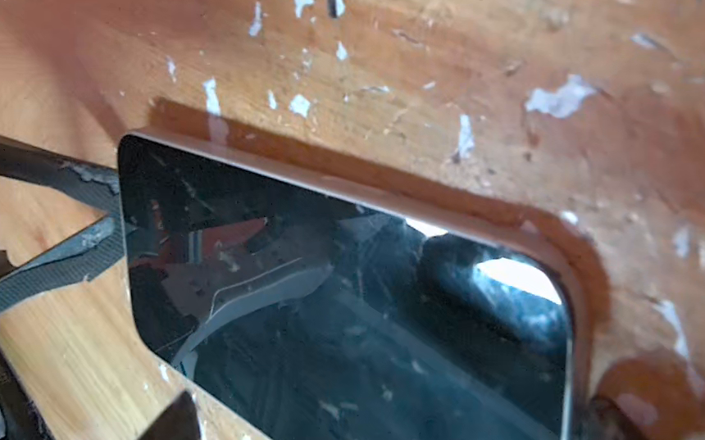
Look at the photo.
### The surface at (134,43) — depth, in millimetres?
180 millimetres or so.

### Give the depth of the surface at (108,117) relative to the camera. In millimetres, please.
Around 206 millimetres.

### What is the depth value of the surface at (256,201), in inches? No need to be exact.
Looks like 6 inches.

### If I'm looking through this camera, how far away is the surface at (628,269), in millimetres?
Approximately 89 millimetres.

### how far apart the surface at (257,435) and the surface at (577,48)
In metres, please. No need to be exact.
About 0.15 metres apart.

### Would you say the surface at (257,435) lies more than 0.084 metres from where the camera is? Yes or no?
Yes.

